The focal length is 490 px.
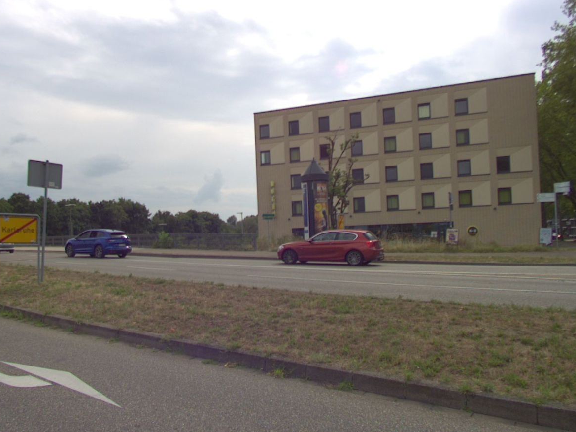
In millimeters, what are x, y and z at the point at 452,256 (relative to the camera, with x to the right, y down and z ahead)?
(7331, 1829, 23914)

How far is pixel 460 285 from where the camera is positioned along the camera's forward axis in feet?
39.0

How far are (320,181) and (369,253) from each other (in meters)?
10.7

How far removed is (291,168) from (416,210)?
12.8 meters

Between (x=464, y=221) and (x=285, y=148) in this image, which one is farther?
(x=285, y=148)

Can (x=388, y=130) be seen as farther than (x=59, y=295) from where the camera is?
Yes

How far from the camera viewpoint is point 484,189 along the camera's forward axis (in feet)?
157

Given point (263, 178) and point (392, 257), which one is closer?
point (392, 257)

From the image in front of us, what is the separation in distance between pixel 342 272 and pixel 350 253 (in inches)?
129

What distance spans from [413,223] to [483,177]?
280 inches

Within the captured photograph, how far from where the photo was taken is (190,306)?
7.97m

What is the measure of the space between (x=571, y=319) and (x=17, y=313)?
835 cm

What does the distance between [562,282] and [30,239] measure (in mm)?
12812

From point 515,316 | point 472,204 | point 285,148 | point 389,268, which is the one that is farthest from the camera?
point 285,148

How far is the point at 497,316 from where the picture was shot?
648cm

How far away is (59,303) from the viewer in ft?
28.6

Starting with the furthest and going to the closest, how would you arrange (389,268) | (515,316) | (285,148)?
(285,148)
(389,268)
(515,316)

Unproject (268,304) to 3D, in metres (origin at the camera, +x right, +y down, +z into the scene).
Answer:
(-0.33, 1.37, 7.84)

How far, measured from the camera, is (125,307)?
8069 millimetres

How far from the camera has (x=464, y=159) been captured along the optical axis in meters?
48.4

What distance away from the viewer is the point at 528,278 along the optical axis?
46.2 feet

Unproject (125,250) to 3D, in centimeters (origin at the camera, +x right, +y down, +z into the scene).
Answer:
(-866, 178, 2528)

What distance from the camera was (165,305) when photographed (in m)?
8.16
